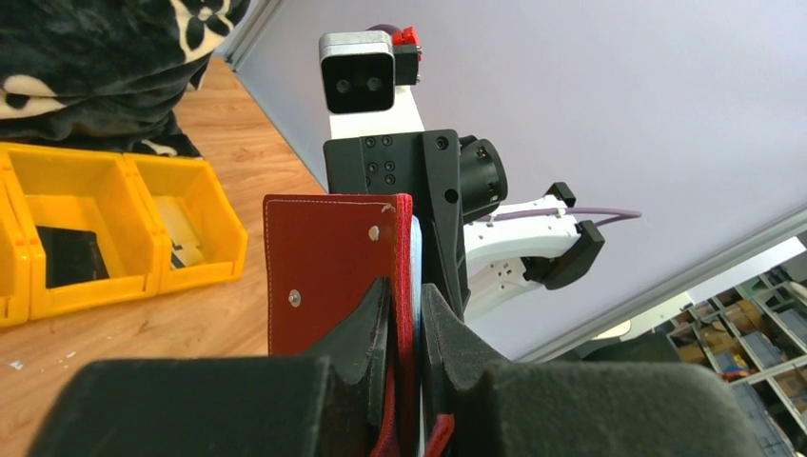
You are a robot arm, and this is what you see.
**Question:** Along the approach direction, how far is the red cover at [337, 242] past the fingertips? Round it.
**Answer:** The forward distance from the fingertips along the tool axis to the red cover at [337, 242] is 1 centimeter.

